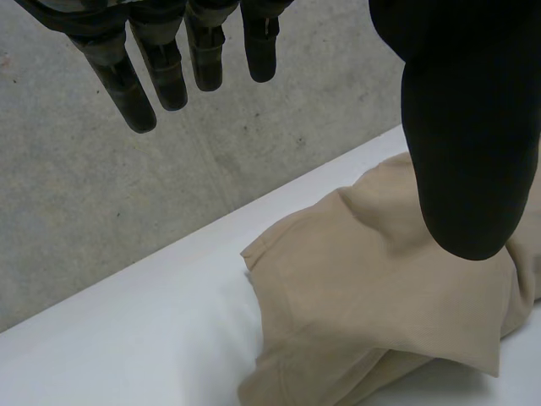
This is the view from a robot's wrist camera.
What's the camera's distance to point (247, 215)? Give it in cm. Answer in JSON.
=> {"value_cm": 68.8}
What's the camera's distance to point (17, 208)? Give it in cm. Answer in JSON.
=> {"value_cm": 57.5}
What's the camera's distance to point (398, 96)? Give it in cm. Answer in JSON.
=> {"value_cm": 87.2}
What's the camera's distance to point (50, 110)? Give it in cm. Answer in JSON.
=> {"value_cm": 57.4}
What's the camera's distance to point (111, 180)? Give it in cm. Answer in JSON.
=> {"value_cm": 62.8}
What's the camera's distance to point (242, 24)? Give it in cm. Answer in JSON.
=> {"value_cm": 68.3}
